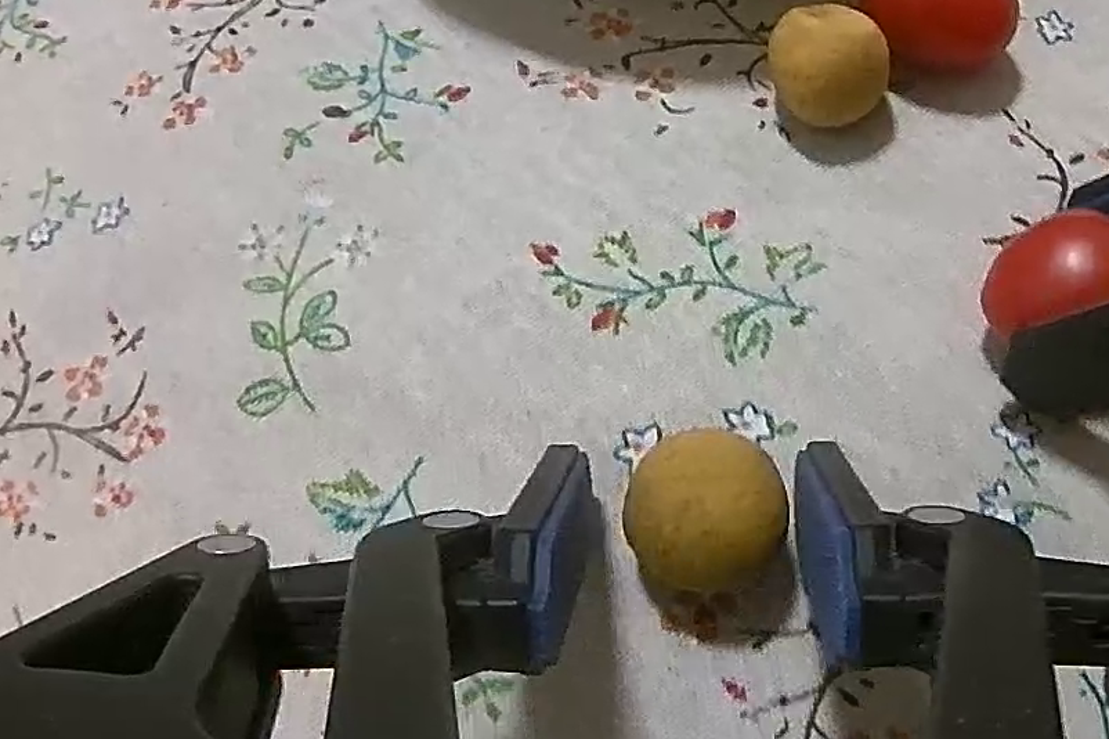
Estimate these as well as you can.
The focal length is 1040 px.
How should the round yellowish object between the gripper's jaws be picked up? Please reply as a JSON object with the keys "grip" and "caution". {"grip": "close both jaws evenly around its sides", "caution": "use gentle force, as it may bruise or roll away"}
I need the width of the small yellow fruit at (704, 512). I'd put it at 2.5cm.
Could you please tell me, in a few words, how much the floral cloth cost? Sorry, the photo can't show that.
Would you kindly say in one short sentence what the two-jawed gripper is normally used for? It is normally used for grasping and moving objects.
